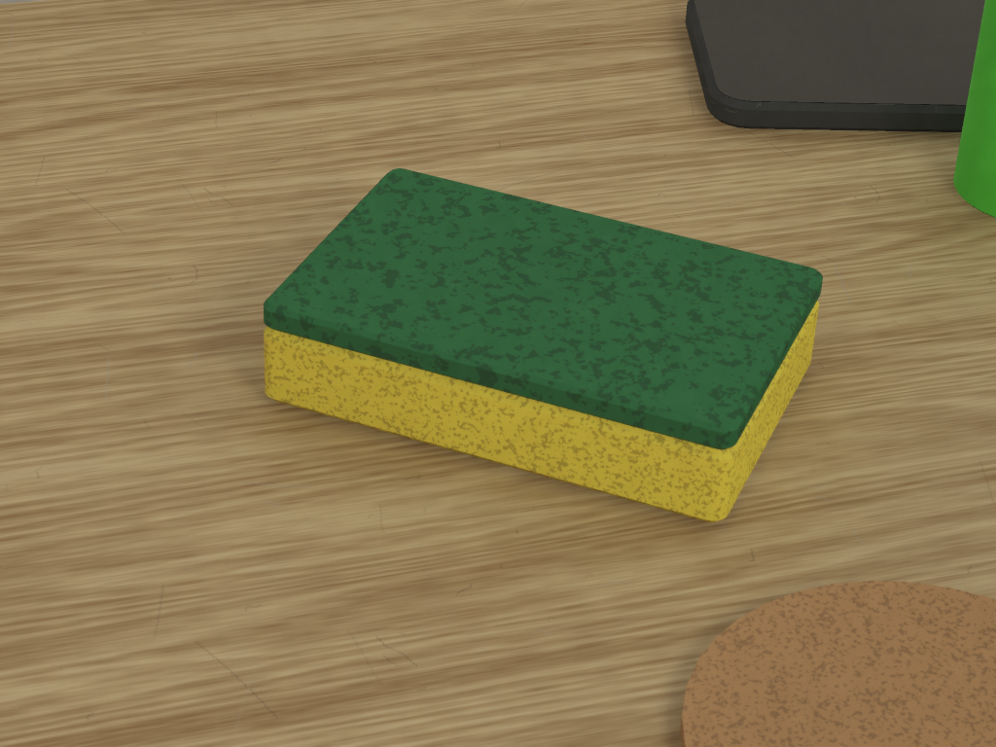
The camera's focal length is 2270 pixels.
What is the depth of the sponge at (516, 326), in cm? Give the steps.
Real size ≈ 11.2 cm
Edge pixels: (298, 265), (788, 402)
Apparent size = √((788 - 298)² + (402 - 265)²) = 509 px
Depth = focal length · real size / apparent size = 2270 · 11.2 / 509 = 49.9 cm
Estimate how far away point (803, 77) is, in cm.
63.0
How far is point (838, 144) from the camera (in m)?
0.62
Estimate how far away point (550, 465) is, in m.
0.48
